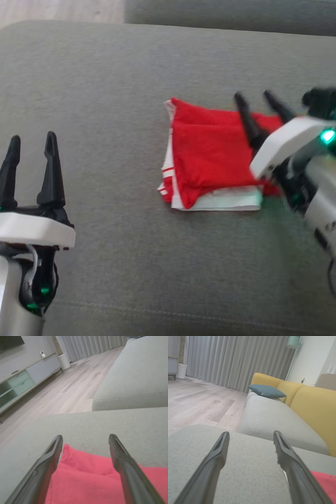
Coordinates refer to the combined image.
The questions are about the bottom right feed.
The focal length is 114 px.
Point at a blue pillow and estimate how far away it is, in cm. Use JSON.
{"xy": [267, 391], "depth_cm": 168.8}
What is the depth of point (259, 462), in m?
0.33
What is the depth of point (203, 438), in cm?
38.2
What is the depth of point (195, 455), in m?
0.30
